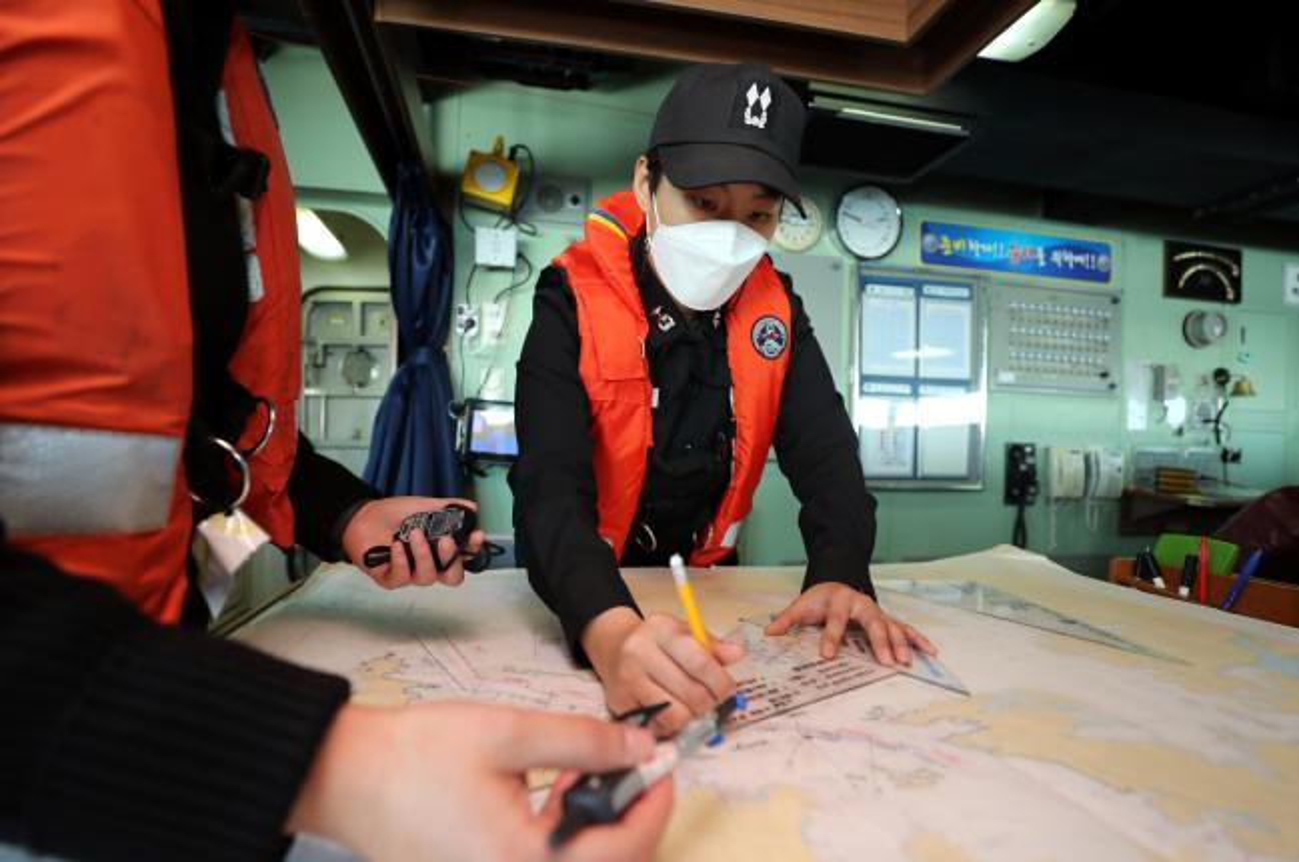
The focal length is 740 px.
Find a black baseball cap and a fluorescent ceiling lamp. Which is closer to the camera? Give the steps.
Black baseball cap: pixel (731, 129), depth ≈ 95.1 cm
Fluorescent ceiling lamp: pixel (889, 115), depth ≈ 190.9 cm
Depths: 95.1 < 190.9
Closer to the camera: black baseball cap
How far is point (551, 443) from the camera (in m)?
0.93
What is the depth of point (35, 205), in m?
0.47
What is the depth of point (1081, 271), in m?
2.71
